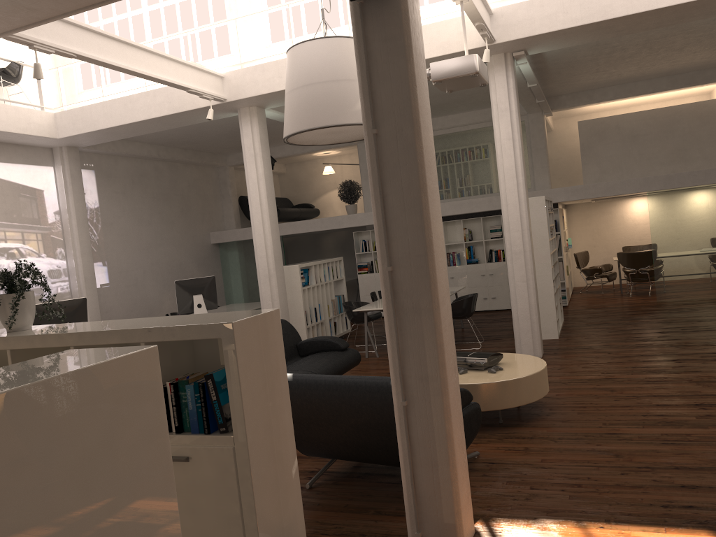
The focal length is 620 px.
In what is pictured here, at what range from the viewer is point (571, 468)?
18.5 feet

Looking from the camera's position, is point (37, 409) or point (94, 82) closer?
point (37, 409)

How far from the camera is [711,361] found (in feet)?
29.0

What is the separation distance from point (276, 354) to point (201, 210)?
15376mm

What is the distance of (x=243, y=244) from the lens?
18.8 metres

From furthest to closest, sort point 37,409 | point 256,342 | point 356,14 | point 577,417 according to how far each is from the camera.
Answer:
point 577,417, point 356,14, point 256,342, point 37,409

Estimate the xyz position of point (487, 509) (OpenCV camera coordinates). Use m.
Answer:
(1.05, 1.95, 5.02)

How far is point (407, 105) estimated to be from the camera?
4.18 metres

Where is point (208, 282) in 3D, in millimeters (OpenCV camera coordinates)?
(-3347, 320, 13839)

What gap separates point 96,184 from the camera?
14.7m

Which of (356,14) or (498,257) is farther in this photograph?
(498,257)

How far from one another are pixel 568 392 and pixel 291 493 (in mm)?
5272

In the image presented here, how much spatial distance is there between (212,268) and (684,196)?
12.9 metres

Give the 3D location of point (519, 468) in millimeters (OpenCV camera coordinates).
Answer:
(1506, 1865, 5794)

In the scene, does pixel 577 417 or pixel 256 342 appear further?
pixel 577 417

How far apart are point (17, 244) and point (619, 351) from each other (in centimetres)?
1156

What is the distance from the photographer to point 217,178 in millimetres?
19436

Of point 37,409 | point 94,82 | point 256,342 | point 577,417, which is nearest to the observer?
point 37,409

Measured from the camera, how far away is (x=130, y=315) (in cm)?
1535

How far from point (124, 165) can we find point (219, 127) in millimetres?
2731

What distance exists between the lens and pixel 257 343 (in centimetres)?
364

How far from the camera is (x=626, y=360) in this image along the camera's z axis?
9.45 metres

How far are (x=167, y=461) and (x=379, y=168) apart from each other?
7.72 ft
